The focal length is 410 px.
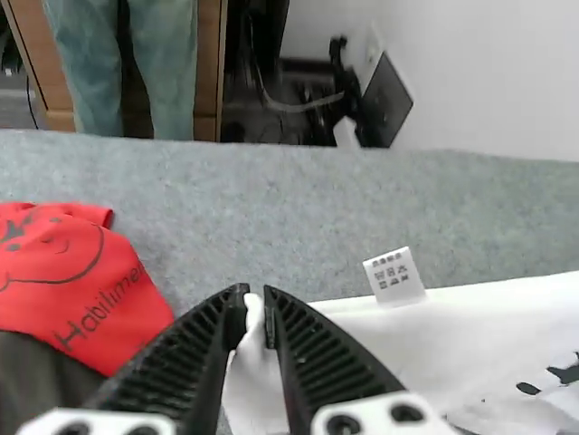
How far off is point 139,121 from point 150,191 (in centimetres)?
87.3

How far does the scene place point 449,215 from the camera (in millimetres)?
558

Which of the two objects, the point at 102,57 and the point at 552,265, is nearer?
the point at 552,265

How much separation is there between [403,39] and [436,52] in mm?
197

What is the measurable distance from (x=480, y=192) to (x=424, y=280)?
0.192m

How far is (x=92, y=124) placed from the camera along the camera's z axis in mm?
1118

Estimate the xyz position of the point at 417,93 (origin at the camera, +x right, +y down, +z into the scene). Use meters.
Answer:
(0.424, -0.369, 1.277)

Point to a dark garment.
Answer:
[23, 380]

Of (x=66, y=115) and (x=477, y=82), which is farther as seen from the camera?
(x=66, y=115)

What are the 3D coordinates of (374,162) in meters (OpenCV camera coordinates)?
(0.136, -0.073, 0.593)

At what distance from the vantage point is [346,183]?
0.560 metres

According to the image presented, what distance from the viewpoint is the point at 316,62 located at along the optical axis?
1.743 metres

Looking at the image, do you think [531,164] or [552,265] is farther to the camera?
[531,164]

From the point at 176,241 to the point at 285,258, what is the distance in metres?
0.124

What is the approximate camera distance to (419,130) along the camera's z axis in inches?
50.07

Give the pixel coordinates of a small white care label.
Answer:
[393,275]

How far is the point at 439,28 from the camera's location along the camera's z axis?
1.181 metres

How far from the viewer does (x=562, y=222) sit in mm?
587

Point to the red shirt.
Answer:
(72, 282)

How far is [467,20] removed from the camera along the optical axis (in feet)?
3.525
